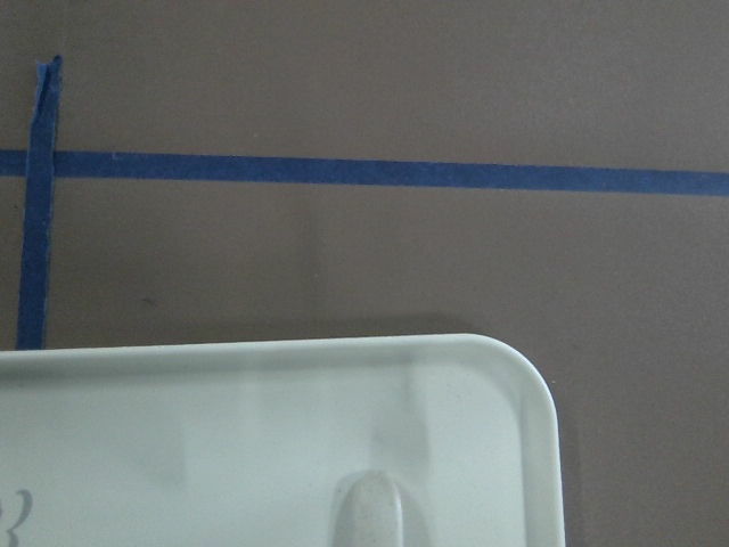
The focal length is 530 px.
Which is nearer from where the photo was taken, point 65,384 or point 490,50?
point 65,384

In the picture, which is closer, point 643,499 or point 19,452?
point 19,452

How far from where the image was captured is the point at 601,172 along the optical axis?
214 millimetres

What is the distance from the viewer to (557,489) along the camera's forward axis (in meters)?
0.195

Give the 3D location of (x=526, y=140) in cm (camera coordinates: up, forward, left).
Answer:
(5.4, 21.2, -6.5)

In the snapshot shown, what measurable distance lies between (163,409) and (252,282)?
0.179ft

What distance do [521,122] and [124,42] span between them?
0.156 meters

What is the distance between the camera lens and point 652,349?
20.9 cm

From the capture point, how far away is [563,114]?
214 millimetres

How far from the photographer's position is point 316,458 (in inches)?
7.52

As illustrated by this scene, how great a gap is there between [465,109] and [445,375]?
104 mm

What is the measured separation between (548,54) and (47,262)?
20.9cm

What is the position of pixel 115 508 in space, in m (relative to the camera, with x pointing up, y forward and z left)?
(-0.080, 0.183, 0.086)

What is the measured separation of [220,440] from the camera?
7.43 inches

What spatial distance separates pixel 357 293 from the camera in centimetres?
19.9

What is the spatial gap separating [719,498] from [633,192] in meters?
0.125

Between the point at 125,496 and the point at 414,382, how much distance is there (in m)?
0.109

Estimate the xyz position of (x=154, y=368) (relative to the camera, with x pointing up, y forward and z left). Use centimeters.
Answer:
(-3.3, 18.8, 7.5)

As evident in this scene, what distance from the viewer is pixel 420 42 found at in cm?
21.1

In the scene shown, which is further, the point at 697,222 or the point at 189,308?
the point at 697,222

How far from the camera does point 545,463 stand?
0.644 feet
